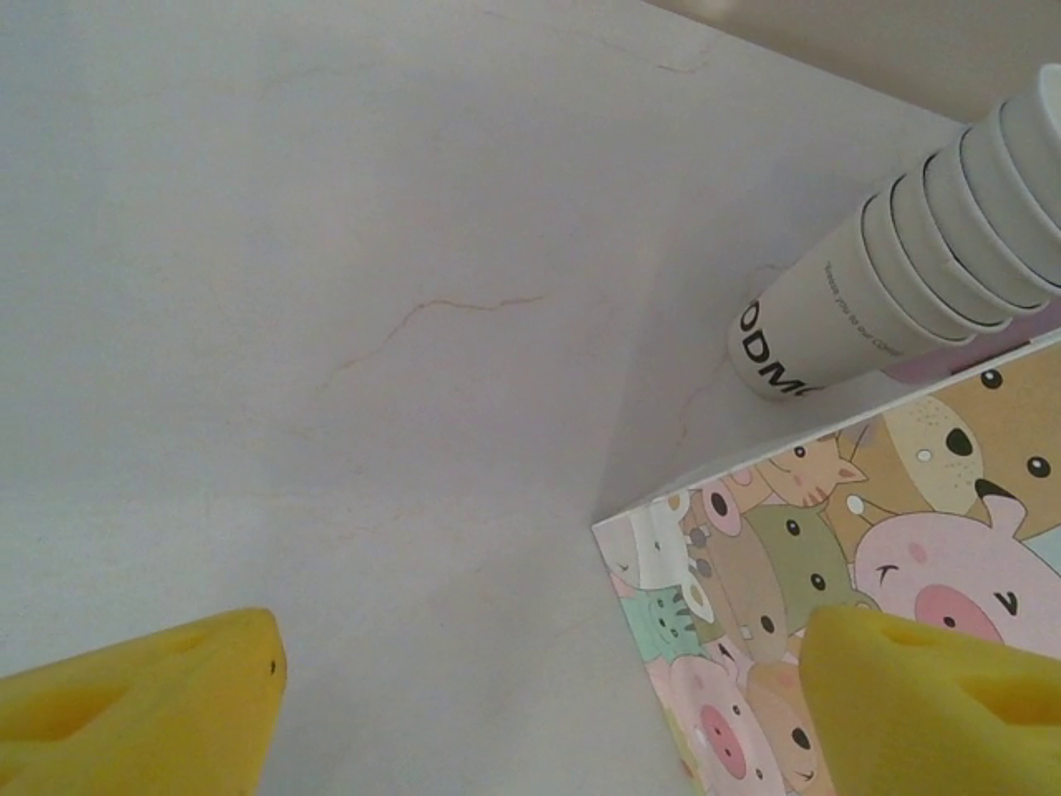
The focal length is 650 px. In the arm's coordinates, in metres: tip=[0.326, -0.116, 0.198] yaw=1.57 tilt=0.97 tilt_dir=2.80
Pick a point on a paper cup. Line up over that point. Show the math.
Paper cup: pixel (826, 324)
Going straight down, the gripper lands at: (329, 683)
Error right in the image ≈ 0.212 m
Error up in the image ≈ 0.167 m
Image right, in the arm's axes = (cos(yaw), sin(yaw)) = (cos(1.57), sin(1.57)) = (0.001, 1.000)
Image up, in the arm's axes = (-sin(yaw), cos(yaw)) = (-1.000, 0.001)
Move = error right × image right + error up × image up = 0.212 × (0.001, 1.000) + 0.167 × (-1.000, 0.001) = (-0.167, 0.212) m
Target = tip + move = (0.326, -0.116) + (-0.167, 0.212) = (0.159, 0.096) m
Length of the move = √((-0.167)² + 0.212²) = 0.270 m
Lined up before the move (within 0.02 m)? 0.270 ≥ 0.02, so no
